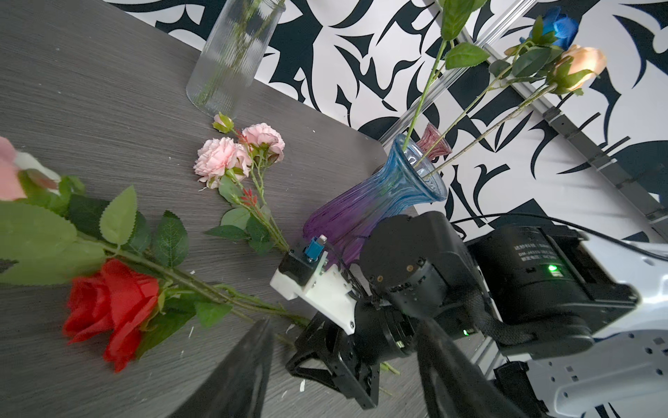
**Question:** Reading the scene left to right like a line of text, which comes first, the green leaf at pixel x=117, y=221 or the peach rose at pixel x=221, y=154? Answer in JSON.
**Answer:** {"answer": "the green leaf"}

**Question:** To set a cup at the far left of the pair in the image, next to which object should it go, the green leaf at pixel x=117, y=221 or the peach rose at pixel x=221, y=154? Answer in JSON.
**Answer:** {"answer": "the green leaf"}

